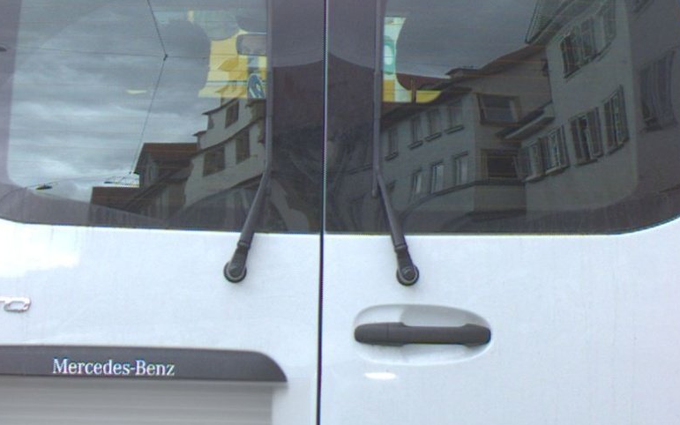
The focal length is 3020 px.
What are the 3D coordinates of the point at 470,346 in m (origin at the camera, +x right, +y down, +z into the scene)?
(0.23, 0.24, 5.45)

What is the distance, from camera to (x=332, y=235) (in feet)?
17.7

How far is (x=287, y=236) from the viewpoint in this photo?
17.8 ft

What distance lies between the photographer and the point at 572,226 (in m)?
5.50

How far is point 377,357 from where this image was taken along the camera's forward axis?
5.41 metres

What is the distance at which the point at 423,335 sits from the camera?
17.9 ft

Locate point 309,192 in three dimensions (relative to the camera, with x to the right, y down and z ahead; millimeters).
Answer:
(-55, -35, 5432)

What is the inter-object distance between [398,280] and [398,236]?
8cm

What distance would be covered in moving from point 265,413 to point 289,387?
0.35ft

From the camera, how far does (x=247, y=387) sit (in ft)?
17.9

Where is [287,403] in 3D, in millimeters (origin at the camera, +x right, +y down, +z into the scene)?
(-94, 339, 5421)

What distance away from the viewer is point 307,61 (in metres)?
5.47

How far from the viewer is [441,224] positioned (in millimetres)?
5430

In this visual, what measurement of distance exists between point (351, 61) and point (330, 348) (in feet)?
1.70

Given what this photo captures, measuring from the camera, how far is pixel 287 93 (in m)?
5.39
